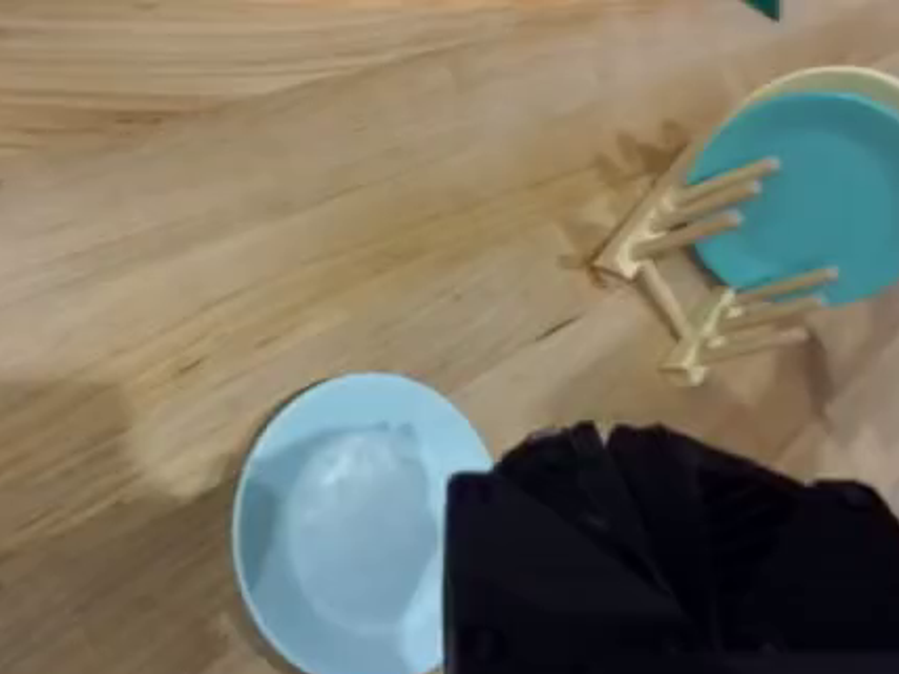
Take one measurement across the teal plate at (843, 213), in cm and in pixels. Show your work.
Physical size ≈ 8.7 cm
Opposite edges: (816, 93), (816, 267)
Size in the image = 267 − 93 = 174 px
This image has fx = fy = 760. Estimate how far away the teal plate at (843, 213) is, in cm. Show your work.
Depth = focal length × physical size / size in the image = 760 × 8.7 / 174 = 38.0 cm
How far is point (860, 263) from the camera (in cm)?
37.9
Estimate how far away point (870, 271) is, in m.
0.38
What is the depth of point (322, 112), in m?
0.31
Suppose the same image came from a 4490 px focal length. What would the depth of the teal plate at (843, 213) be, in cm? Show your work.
Depth = focal length × physical size / size in the image = 4490 × 8.7 / 174 = 224.5 cm
